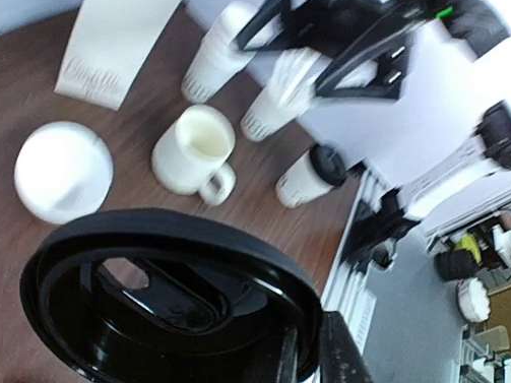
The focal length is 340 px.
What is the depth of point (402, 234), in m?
0.626
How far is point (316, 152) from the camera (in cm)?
57.4
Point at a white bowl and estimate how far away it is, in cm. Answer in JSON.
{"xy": [64, 164], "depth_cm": 36.2}
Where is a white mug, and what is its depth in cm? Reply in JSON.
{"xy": [190, 154], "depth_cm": 44.0}
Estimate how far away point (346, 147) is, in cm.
88.2
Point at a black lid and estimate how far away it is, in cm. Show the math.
Pixel: (328, 164)
Edges: (312, 147), (344, 180)
Apparent size = sqrt((344 - 312)^2 + (180 - 147)^2) = 46 px
Actual size ≈ 7.8 cm
Distance from the camera = focal length * actual size / apparent size = 340 * 7.8 / 46 = 57.7 cm
